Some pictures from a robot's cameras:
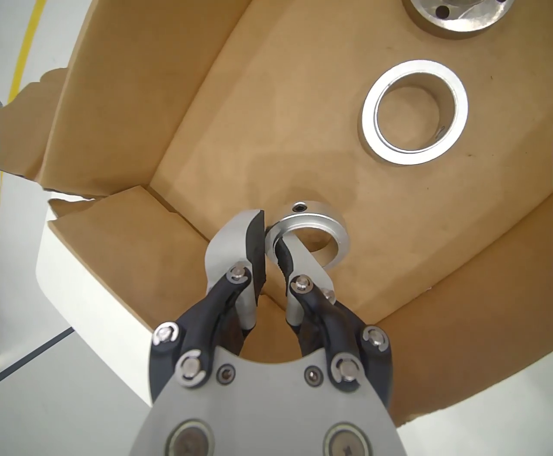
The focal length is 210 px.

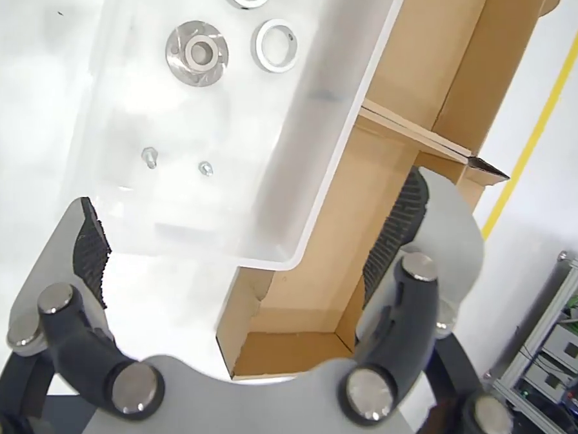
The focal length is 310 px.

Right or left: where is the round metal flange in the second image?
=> left
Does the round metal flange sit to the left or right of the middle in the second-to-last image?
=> right
